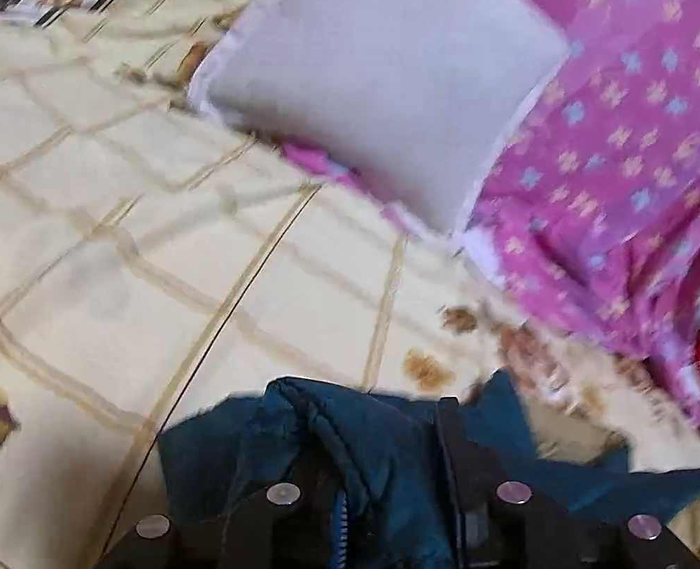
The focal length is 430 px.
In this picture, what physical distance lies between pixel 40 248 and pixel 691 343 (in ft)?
3.587

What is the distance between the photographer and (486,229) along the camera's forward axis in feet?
2.365

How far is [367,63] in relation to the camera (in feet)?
1.438

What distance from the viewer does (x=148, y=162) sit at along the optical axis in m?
0.308

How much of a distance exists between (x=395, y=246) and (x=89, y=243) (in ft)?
0.971

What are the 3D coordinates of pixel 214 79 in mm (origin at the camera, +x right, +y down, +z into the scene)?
(-158, -231, 433)

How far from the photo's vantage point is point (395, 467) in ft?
0.313

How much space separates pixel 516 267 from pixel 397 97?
0.383 metres

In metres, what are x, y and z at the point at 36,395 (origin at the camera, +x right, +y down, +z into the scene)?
(-0.149, 0.049, 0.157)

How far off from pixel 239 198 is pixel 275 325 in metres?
0.119

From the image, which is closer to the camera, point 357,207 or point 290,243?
point 290,243

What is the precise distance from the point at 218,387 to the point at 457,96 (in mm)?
434

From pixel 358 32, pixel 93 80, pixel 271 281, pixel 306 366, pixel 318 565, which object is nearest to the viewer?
pixel 318 565

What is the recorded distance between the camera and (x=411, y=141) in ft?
1.623

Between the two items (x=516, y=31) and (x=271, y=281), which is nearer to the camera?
(x=271, y=281)

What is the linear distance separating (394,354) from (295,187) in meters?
0.187

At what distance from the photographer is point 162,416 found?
0.625 feet

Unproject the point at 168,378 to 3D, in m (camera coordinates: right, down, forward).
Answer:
(-0.095, 0.047, 0.206)

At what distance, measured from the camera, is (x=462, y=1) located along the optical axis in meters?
0.432

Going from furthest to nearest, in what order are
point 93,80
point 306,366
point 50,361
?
point 93,80, point 306,366, point 50,361

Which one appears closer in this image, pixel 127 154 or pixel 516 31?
pixel 127 154

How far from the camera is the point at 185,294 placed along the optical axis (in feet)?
0.821

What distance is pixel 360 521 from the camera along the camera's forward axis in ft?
0.276
